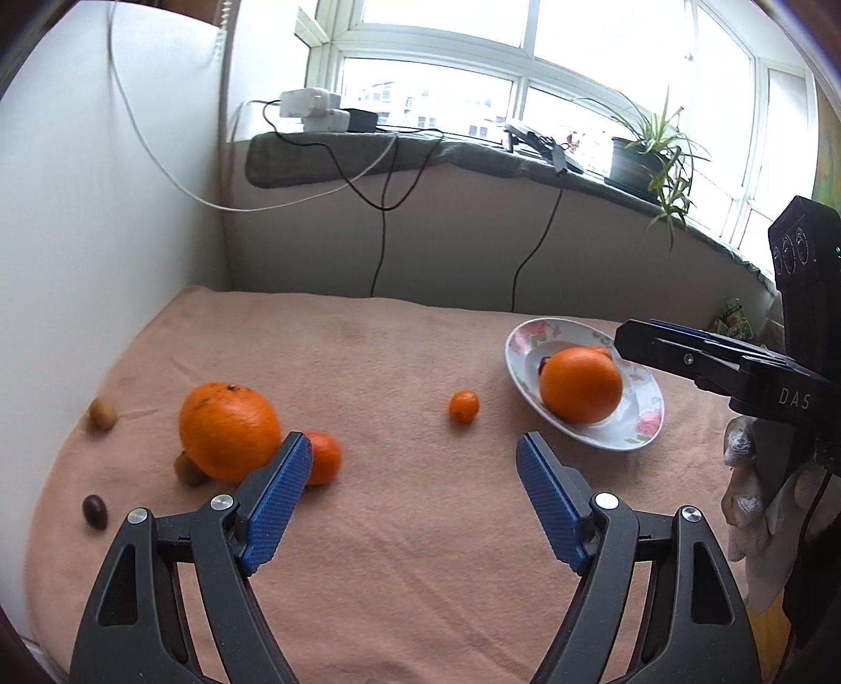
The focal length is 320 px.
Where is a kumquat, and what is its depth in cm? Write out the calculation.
Location: (464, 406)
Edge pixels: (463, 390), (463, 423)
Apparent span = 423 − 390 = 33 px
True span ≈ 2.7 cm
Depth = focal length × true span / apparent span = 320 × 2.7 / 33 = 26.2 cm
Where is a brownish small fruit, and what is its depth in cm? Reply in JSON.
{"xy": [187, 470], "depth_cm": 17.1}
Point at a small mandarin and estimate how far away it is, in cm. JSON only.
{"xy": [324, 458], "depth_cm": 18.9}
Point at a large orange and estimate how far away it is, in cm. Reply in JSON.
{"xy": [229, 429], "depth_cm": 16.4}
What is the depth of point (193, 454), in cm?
15.8
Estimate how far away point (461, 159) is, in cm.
41.2
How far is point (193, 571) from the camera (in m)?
0.127
